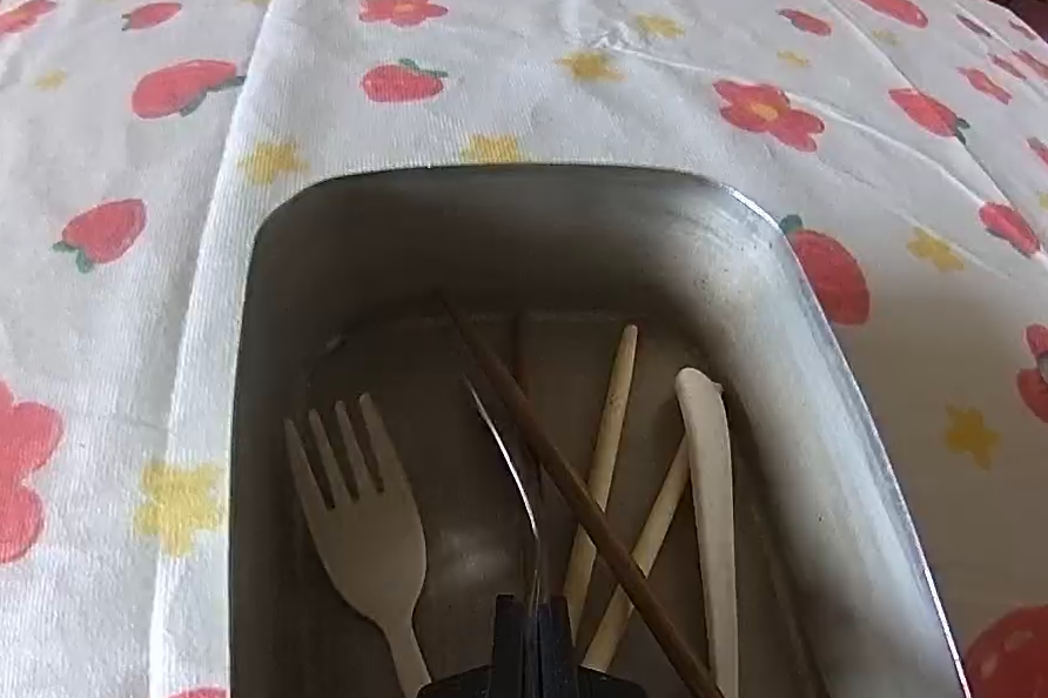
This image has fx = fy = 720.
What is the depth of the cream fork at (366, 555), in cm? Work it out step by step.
Physical size ≈ 2.4 cm
Edges: (325, 570), (424, 536)
Apparent size = √((424 - 325)² + (570 - 536)²) = 105 px
Distance = focal length · physical size / apparent size = 720 · 2.4 / 105 = 16.5 cm
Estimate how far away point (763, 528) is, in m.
0.18
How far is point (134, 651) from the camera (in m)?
0.14
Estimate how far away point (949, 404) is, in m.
0.21
